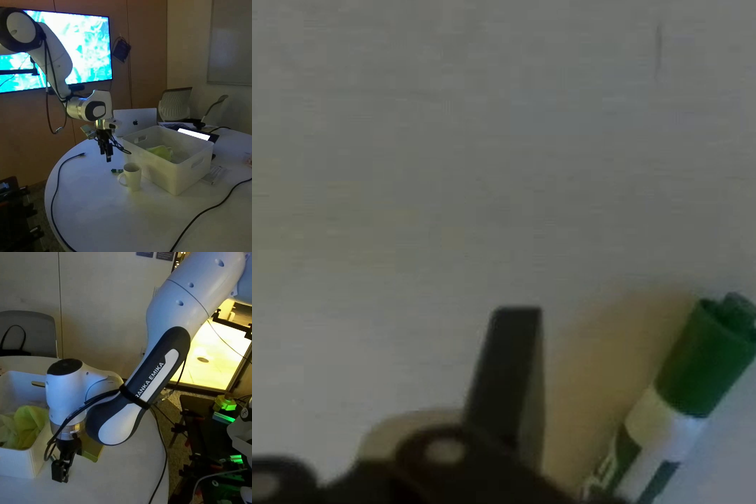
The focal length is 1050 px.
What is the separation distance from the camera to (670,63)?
23.4 cm

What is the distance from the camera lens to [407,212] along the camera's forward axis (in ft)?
0.829

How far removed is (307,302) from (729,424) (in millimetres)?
108

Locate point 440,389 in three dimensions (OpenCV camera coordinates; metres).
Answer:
(-0.015, 0.034, 0.268)

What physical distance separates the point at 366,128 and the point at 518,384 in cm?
12.7

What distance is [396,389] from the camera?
269mm

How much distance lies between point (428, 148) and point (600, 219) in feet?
0.142

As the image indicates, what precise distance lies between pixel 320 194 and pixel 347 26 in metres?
0.040

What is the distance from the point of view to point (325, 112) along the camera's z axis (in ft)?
0.810

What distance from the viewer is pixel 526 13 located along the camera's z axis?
23.4cm

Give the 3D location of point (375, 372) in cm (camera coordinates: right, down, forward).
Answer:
(-3.1, 3.0, 26.8)

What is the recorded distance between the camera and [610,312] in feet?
0.839

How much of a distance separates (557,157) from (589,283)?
0.032 m

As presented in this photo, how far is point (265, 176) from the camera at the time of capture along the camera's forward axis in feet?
0.833

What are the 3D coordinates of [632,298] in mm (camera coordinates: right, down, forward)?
(31, 11, 254)

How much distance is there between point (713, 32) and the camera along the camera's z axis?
0.754 feet

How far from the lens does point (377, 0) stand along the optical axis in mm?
237
